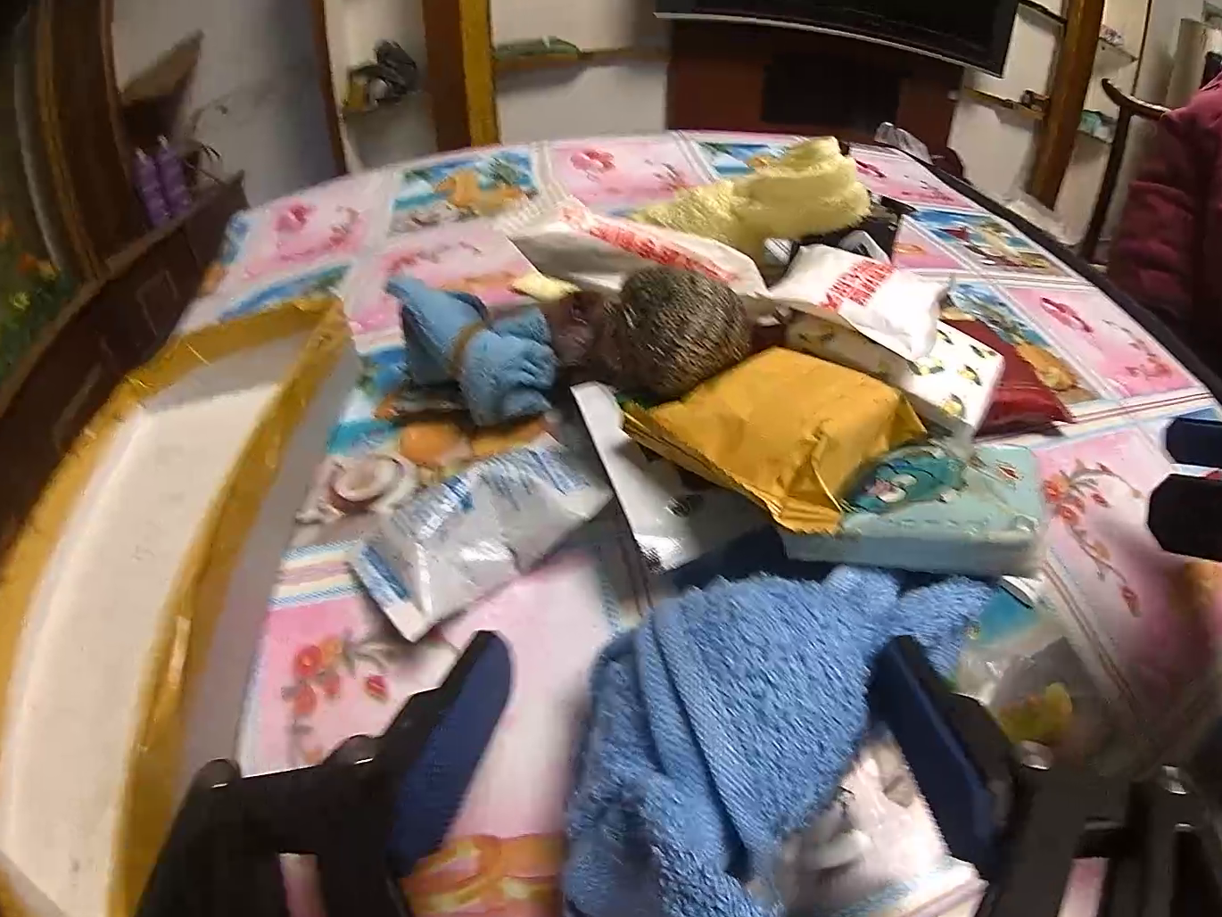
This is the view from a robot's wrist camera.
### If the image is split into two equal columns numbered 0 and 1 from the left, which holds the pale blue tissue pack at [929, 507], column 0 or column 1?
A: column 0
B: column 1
B

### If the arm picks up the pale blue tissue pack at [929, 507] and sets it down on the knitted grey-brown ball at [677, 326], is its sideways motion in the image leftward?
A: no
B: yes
B

